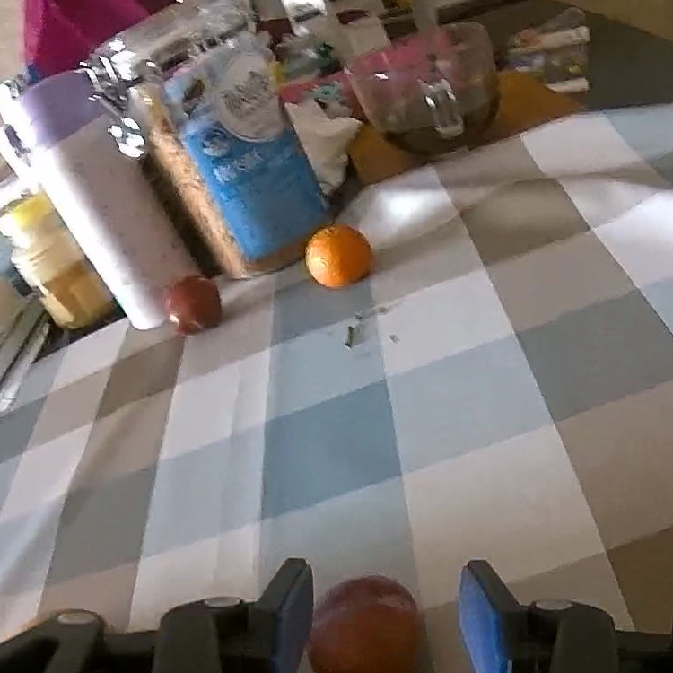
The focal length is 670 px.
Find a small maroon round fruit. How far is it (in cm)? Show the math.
Pixel: (192, 301)
Edges: (166, 313), (220, 296)
Size in pixels = sqrt((220 - 166)^2 + (313 - 296)^2) = 57 px
Real size: about 3.6 cm
Depth = focal length * real size / size in pixels = 670 * 3.6 / 57 = 42.3 cm
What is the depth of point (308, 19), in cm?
65.5
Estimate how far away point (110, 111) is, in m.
0.363
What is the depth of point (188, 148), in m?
0.376
